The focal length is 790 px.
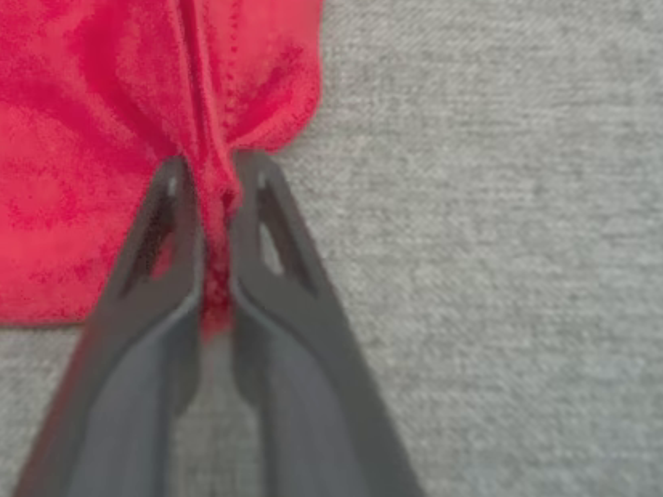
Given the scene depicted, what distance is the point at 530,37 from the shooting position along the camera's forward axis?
0.12m

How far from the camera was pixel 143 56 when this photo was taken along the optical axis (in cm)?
10.4

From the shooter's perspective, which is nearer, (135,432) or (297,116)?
(135,432)

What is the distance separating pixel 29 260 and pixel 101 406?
0.04 meters

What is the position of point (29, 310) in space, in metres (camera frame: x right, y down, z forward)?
(-0.038, 0.008, 0.100)

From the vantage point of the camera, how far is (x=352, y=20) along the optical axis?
0.12m

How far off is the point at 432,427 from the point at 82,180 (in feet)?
0.18

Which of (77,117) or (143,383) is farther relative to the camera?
(77,117)

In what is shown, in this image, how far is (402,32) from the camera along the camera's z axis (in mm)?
123

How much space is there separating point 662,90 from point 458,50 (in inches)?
1.18

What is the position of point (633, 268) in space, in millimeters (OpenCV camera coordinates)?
(39, 2, 114)

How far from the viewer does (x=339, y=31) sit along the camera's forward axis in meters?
0.12

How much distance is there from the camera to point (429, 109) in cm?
11.8

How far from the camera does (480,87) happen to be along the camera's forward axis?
121mm

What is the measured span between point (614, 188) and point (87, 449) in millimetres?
82

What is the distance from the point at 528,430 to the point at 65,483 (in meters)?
0.06

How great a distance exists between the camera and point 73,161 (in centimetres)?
10.5

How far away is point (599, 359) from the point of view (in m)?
0.11

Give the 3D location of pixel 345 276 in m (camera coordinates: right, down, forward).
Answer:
(0.002, 0.003, 0.107)
